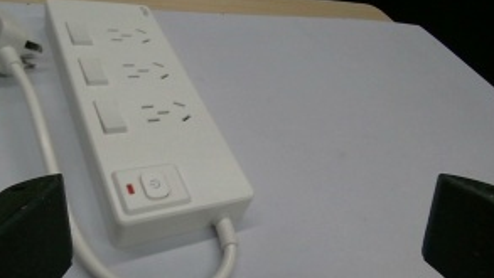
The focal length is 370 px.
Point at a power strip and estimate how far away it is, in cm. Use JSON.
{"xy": [174, 186], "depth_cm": 20.6}
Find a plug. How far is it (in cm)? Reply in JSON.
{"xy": [2, 44], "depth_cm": 23.2}
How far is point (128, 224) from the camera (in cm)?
18.7
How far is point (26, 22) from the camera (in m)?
0.297
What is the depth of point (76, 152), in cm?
23.2
